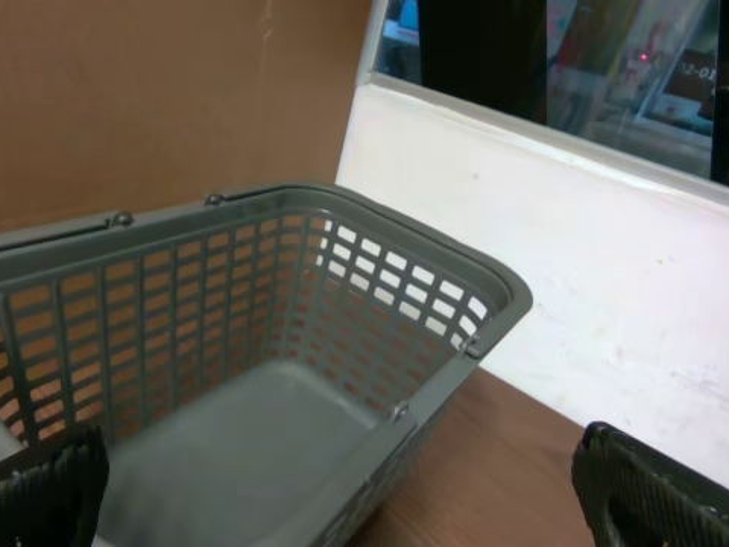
more distant of the surface at column 204, row 98 / the surface at column 72, row 49: the surface at column 204, row 98
the surface at column 189, row 101 depth value: 55 centimetres
range to the surface at column 609, row 490: 9 centimetres
the surface at column 360, row 269/the surface at column 105, row 128 farther from lens: the surface at column 360, row 269
camera depth of the surface at column 415, row 295: 57 centimetres
